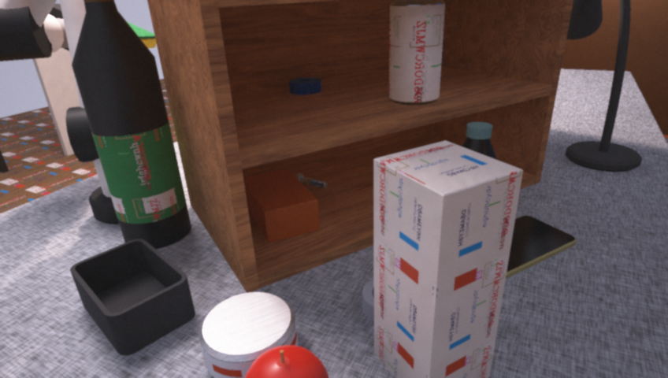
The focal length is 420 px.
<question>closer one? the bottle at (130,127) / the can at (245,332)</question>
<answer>can</answer>
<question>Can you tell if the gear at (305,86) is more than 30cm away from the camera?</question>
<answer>yes</answer>
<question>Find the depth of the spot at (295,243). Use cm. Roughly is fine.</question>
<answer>52</answer>
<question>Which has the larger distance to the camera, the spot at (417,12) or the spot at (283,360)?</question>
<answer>spot at (417,12)</answer>
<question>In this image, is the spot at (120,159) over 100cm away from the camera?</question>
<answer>no</answer>
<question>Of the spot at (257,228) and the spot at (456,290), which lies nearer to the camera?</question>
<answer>spot at (456,290)</answer>
